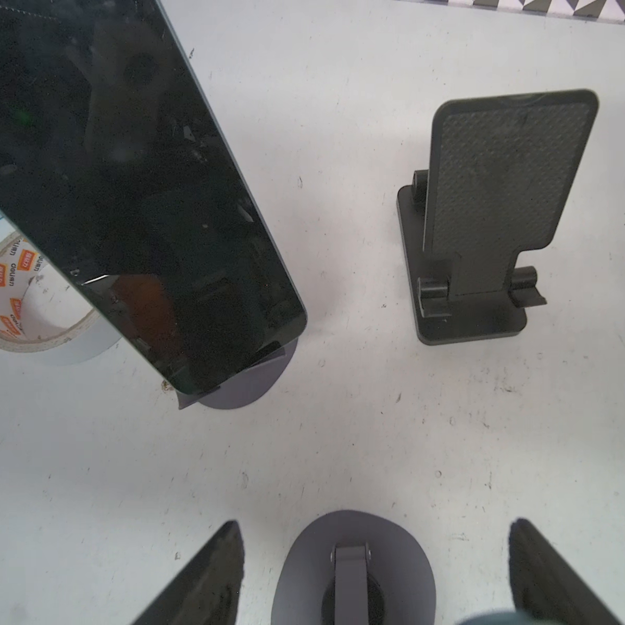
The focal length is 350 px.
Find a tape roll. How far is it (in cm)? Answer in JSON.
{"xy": [32, 315], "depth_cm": 24.0}
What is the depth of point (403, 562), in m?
0.189
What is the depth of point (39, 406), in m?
0.219
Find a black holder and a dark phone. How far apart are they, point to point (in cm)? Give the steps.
Black holder: pixel (479, 207), depth ≈ 17.4 cm
Dark phone: pixel (52, 96), depth ≈ 10.2 cm
Gap across the image ≈ 15.0 cm
Depth gap = 17.4 − 10.2 = 7.2 cm
Straight-line distance = √(gap across the image² + depth gap²) = √(15.0² + 7.2²) = 16.6 cm
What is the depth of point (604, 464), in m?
0.206
